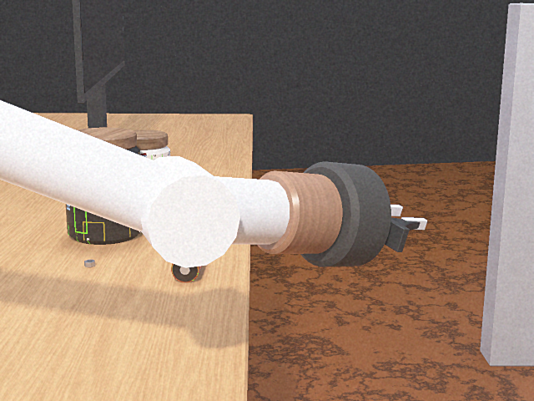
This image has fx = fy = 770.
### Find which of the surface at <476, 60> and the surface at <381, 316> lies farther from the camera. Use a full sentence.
In terms of distance to the camera, between the surface at <476, 60> and the surface at <381, 316> the larger belongs to the surface at <476, 60>.

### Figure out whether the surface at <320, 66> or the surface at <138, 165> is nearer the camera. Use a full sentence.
Between the surface at <320, 66> and the surface at <138, 165>, the nearer to the camera turns out to be the surface at <138, 165>.

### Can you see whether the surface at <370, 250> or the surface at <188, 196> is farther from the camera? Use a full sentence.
Of the surface at <370, 250> and the surface at <188, 196>, the one sitting further away is the surface at <370, 250>.

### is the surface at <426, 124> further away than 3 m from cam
Yes.

